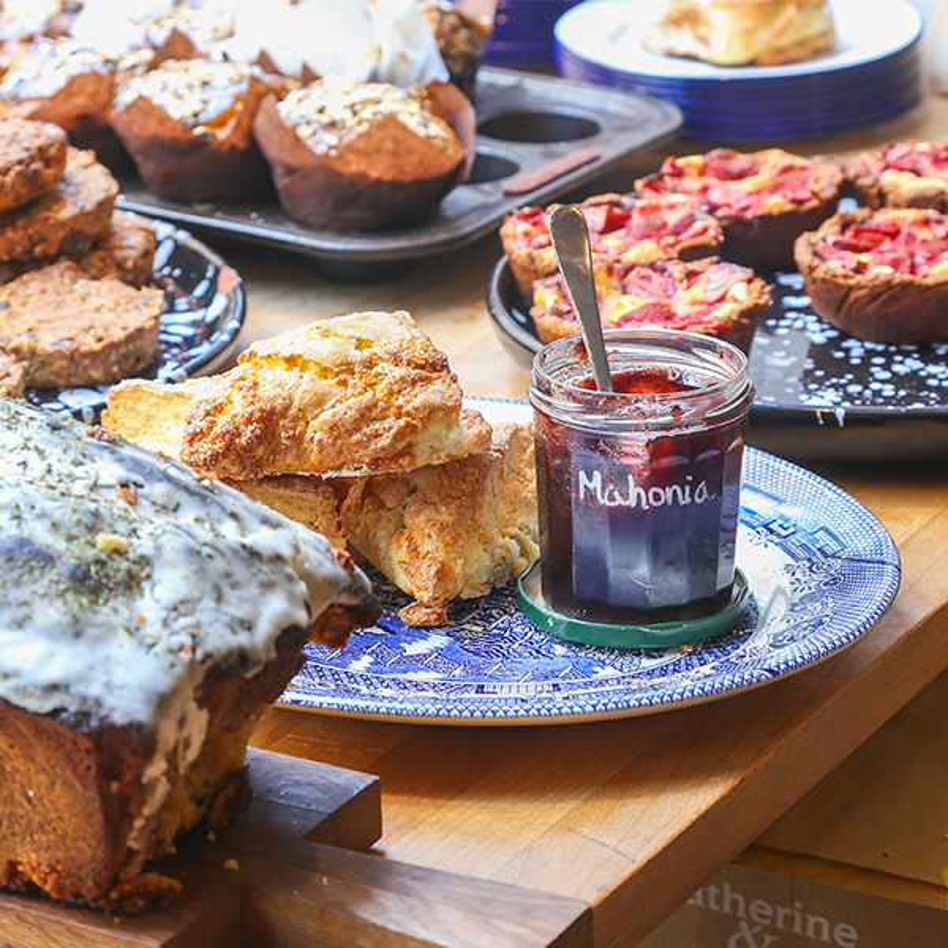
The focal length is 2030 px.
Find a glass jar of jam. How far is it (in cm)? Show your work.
Pixel: (640, 474)
Edges: (631, 623), (650, 332)
Apparent size = √((650 - 631)² + (623 - 332)²) = 292 px
Actual size ≈ 8.8 cm
Distance = focal length · actual size / apparent size = 2030 · 8.8 / 292 = 61.2 cm
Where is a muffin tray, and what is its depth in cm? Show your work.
Pixel: (503, 173)
Edges: (124, 206), (678, 111)
Apparent size = √((678 - 124)² + (206 - 111)²) = 562 px
Actual size ≈ 30.0 cm
Distance = focal length · actual size / apparent size = 2030 · 30.0 / 562 = 108.4 cm
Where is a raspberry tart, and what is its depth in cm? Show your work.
Pixel: (659, 299)
Edges: (533, 299), (767, 296)
Apparent size = √((767 - 533)² + (299 - 296)²) = 234 px
Actual size ≈ 9.5 cm
Distance = focal length · actual size / apparent size = 2030 · 9.5 / 234 = 82.4 cm
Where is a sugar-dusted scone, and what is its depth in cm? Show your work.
Pixel: (334, 403)
Edges: (185, 422), (460, 391)
Apparent size = √((460 - 185)² + (422 - 391)²) = 277 px
Actual size ≈ 8.5 cm
Distance = focal length · actual size / apparent size = 2030 · 8.5 / 277 = 62.3 cm
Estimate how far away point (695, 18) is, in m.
1.252
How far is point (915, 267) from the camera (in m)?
0.881
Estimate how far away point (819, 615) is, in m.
0.617
